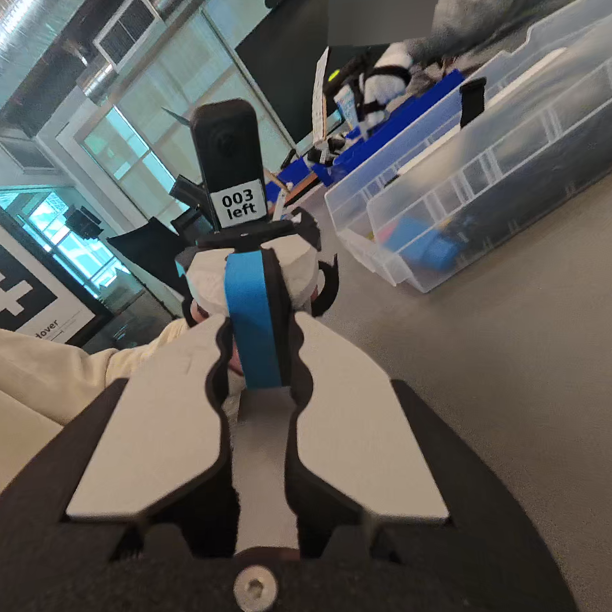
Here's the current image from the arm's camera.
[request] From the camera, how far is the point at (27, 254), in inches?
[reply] 22.9 in
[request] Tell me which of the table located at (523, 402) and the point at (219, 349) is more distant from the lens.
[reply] The table located at (523, 402)
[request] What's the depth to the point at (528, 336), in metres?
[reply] 0.231 m
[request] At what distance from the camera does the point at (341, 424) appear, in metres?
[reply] 0.079 m
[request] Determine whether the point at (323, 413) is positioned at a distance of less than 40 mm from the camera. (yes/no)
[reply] No
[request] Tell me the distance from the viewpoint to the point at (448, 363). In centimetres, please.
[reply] 25.0 cm
